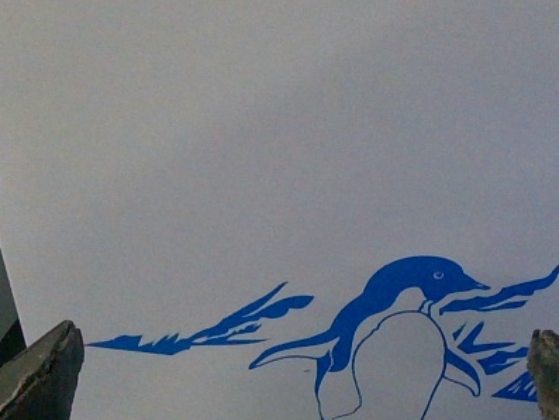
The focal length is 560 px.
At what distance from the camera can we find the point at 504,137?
0.699 feet

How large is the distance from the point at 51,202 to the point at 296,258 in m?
0.110

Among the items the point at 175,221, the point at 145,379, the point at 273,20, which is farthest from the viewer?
the point at 145,379

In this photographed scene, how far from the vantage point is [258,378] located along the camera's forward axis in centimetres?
27.7

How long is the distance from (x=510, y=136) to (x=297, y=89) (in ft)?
0.265

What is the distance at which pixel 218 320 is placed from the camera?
0.860 ft

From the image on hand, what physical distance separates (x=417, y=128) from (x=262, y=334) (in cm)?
11.8

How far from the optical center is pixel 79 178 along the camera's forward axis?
0.236m

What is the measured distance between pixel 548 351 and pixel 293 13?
14.4 centimetres

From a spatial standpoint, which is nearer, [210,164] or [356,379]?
[210,164]

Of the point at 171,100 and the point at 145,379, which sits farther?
the point at 145,379

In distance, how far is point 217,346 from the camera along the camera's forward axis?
27.0cm

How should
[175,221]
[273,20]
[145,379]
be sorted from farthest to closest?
1. [145,379]
2. [175,221]
3. [273,20]

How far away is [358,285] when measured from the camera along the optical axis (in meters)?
0.247

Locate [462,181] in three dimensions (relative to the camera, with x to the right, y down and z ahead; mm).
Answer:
(71, -11, 222)

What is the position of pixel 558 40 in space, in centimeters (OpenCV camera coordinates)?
(9.5, -5.8, 19.6)

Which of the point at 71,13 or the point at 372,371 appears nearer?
the point at 71,13

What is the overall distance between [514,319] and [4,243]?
9.18 inches

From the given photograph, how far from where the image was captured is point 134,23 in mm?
204

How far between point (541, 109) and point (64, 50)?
0.583 ft

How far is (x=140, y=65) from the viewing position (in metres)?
0.211

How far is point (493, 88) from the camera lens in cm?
20.5

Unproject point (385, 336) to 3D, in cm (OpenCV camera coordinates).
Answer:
(4.8, 5.7, 25.5)
